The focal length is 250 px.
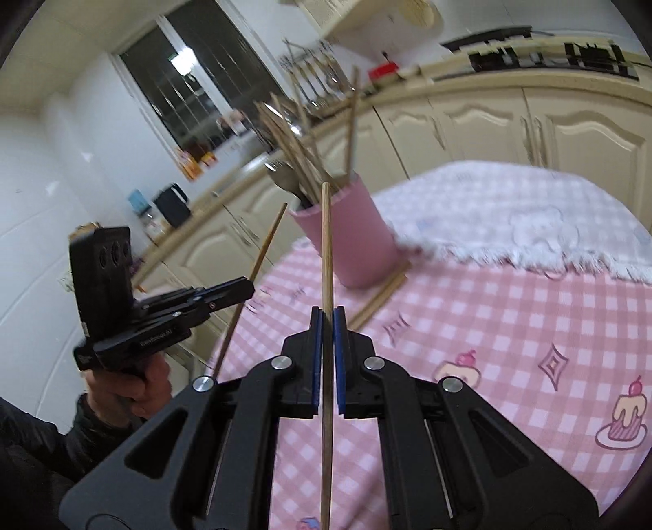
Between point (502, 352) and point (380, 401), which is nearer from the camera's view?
point (380, 401)

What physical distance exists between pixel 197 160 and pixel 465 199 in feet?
5.514

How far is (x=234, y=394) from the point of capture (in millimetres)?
68

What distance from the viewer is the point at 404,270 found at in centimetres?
26.2

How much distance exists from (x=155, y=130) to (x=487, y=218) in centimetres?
182.8

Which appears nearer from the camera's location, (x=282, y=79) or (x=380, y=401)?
(x=380, y=401)

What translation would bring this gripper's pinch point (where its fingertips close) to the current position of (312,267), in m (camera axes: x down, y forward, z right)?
(-0.013, 0.236, -0.024)

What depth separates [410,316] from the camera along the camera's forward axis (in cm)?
21.5

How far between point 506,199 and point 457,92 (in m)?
0.600

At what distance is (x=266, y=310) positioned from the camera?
341 mm

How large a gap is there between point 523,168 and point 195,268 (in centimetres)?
127.2

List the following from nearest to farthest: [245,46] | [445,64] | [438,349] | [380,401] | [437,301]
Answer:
[380,401] < [438,349] < [437,301] < [445,64] < [245,46]

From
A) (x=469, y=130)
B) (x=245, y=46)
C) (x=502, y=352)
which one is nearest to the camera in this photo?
(x=502, y=352)

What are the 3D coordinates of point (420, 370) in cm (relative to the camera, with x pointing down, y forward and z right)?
(9.3, 17.1, 7.2)

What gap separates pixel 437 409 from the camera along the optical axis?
62 mm

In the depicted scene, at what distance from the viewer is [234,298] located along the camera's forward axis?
0.643 ft

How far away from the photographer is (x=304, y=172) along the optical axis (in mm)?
272

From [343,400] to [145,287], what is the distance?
4.501ft

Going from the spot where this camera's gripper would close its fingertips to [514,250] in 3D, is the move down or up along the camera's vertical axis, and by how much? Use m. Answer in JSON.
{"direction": "up", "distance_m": 0.036}

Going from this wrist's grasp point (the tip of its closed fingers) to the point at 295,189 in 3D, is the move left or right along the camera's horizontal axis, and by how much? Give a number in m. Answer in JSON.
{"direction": "left", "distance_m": 0.039}

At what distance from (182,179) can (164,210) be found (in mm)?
363

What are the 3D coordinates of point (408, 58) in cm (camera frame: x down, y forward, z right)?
(-126.0, 123.3, 52.8)

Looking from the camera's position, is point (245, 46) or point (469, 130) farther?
point (245, 46)

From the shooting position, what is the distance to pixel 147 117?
1.177m

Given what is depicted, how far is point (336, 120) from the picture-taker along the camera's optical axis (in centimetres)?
106.9

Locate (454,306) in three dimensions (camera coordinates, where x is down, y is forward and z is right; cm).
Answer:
(4.8, 19.5, 11.0)

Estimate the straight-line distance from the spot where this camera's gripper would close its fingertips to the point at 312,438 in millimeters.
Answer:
125
